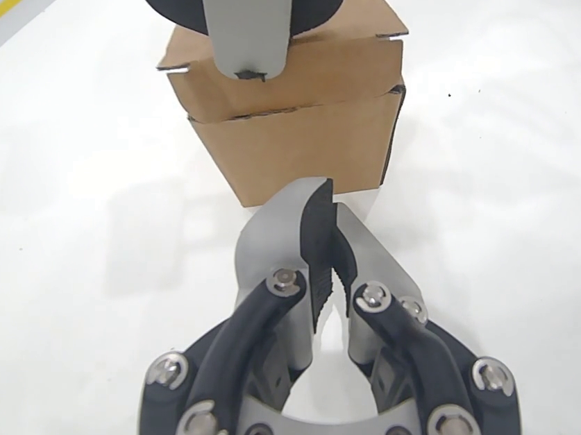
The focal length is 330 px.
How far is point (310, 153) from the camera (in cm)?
16.0
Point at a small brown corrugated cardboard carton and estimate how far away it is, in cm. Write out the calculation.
Location: (325, 117)
Endpoints: (199, 136), (401, 60)
Size in the image = sqrt((401 - 199)**2 + (136 - 60)**2) = 216 px
True size ~ 8.9 cm
Depth = focal length * true size / size in the image = 330 * 8.9 / 216 = 13.6 cm
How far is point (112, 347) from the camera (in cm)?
16.2
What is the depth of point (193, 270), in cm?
17.7
